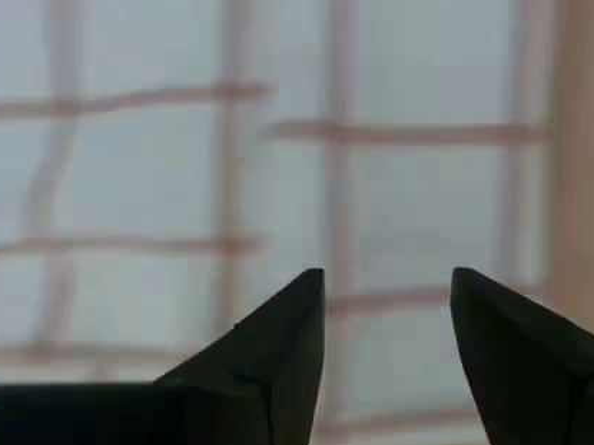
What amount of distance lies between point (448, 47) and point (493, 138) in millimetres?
38

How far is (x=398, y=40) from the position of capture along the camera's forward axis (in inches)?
6.68

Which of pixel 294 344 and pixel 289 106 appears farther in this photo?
pixel 289 106

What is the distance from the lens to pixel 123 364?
191 mm

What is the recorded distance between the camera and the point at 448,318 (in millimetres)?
175

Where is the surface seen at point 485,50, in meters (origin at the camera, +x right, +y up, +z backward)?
(0.071, 0.065, -0.166)

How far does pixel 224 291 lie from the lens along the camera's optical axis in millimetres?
184

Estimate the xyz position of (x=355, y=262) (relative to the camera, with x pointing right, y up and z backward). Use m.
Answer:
(0.023, -0.015, -0.178)

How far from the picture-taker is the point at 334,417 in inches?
7.21

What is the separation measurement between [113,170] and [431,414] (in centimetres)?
15.5

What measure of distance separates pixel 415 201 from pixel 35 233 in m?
0.147

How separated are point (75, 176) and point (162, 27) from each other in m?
0.066

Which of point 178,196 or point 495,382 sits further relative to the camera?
point 178,196

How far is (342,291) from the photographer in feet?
0.588

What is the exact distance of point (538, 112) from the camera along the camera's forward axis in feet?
0.543

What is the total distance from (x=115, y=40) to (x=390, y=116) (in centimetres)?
10.7

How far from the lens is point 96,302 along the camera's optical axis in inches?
7.47

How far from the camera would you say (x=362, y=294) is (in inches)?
7.03

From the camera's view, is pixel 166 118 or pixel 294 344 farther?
pixel 166 118

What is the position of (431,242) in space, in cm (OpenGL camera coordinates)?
(5.2, -0.8, -17.4)

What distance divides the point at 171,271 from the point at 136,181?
0.037m
